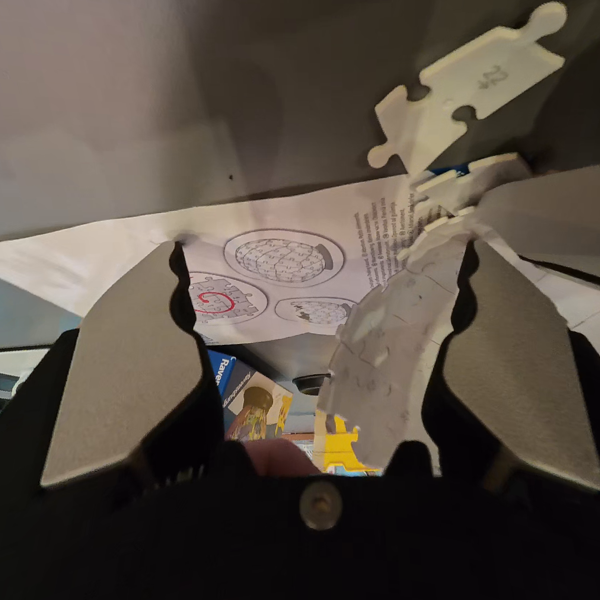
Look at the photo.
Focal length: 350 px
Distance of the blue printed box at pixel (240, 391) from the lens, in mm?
approx. 285 millimetres

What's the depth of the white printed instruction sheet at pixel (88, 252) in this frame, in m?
approx. 0.145 metres

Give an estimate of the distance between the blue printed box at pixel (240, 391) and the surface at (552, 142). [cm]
approx. 25.5 centimetres

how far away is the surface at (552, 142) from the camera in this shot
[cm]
approx. 8.5 centimetres

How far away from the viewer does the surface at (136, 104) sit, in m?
approx. 0.079 metres

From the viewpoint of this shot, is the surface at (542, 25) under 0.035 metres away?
no

